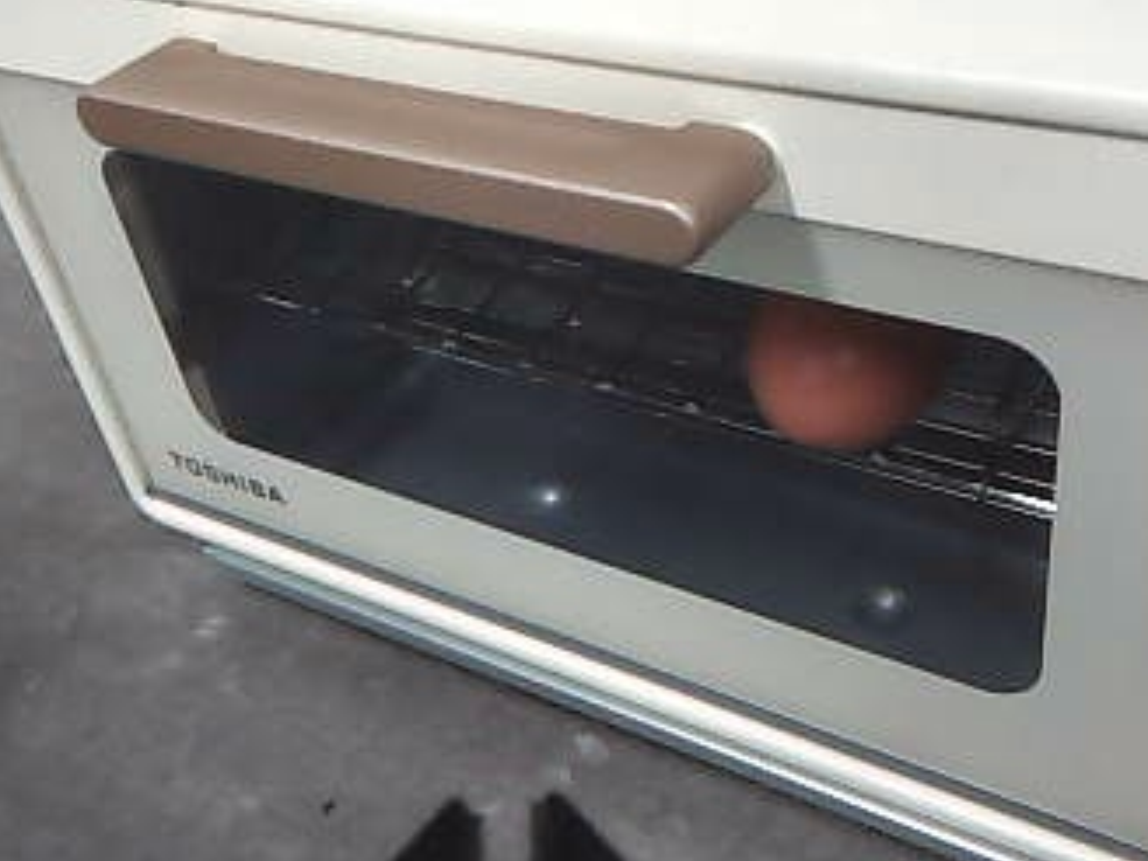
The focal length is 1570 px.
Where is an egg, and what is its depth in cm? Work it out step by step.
Location: (838, 376)
Edges: (746, 359), (927, 397)
Size in pixels = sqrt((927 - 746)**2 + (397 - 359)**2) = 185 px
Real size ~ 3.5 cm
Depth = focal length * real size / size in pixels = 1570 * 3.5 / 185 = 29.7 cm
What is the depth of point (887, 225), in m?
0.25
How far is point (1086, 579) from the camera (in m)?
0.28
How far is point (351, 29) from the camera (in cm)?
28.5
